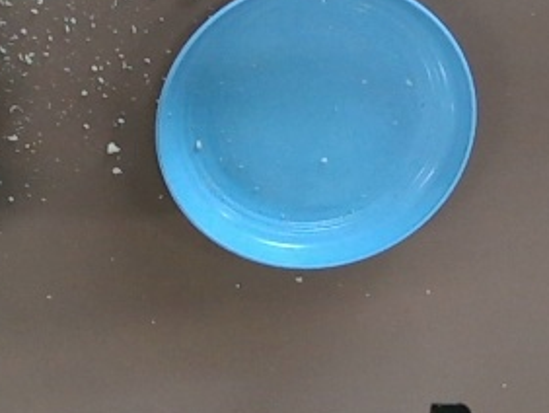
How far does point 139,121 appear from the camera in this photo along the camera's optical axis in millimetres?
471

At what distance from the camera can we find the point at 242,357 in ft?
1.896

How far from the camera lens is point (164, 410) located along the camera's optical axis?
59.6cm

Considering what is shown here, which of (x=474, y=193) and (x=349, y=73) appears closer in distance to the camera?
(x=349, y=73)

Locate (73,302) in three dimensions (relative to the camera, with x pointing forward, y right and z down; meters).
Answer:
(0.536, -0.142, 0.067)

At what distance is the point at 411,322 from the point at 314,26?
0.815 ft

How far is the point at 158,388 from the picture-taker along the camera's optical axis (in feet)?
1.920

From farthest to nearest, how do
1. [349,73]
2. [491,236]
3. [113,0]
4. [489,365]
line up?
[489,365] → [491,236] → [349,73] → [113,0]

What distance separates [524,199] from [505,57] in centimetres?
11.0

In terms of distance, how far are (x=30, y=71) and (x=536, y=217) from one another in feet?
1.172

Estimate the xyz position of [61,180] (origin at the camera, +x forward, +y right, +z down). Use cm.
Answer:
(48.5, -13.8, -1.8)

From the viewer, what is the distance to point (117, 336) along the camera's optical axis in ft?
1.821

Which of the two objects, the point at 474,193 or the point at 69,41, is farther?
the point at 474,193

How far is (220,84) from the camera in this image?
0.455 metres

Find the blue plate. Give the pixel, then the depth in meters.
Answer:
(316, 123), 0.479 meters

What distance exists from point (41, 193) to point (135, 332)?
12.9 centimetres

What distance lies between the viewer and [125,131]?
1.552 ft

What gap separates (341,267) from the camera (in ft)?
1.790
